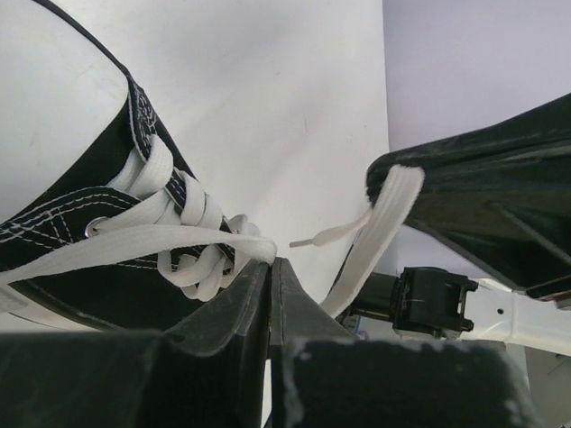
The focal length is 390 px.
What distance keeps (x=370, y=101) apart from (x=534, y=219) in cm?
44.9

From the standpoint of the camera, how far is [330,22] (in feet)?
1.295

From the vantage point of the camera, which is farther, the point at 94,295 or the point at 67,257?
the point at 94,295

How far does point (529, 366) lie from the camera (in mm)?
928

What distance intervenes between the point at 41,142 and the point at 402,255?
0.786 meters

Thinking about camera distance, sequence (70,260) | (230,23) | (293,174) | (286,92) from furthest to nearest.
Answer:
(293,174) > (286,92) > (230,23) > (70,260)

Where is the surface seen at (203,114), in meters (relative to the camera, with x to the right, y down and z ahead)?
(-0.049, -0.059, 0.235)

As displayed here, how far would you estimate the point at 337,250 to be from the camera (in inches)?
19.26

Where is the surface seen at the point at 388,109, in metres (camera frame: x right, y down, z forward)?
(0.178, -0.181, 0.679)

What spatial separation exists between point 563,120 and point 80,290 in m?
0.172

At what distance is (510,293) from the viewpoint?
1.408 feet

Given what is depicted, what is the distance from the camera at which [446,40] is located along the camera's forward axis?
1.898 feet

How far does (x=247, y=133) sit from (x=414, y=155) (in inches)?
6.84

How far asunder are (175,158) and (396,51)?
551 mm

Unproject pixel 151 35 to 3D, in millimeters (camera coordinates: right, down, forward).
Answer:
(-66, -89, 195)

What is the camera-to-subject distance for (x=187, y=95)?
0.728ft

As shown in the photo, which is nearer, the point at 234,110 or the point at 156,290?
the point at 156,290

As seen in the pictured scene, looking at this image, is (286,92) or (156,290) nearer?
(156,290)

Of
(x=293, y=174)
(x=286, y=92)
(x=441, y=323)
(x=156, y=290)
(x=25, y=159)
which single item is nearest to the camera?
(x=25, y=159)

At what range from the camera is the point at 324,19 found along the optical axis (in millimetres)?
379

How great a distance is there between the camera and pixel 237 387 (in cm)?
6.4

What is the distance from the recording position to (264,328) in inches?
4.08

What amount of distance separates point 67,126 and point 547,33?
2.031ft
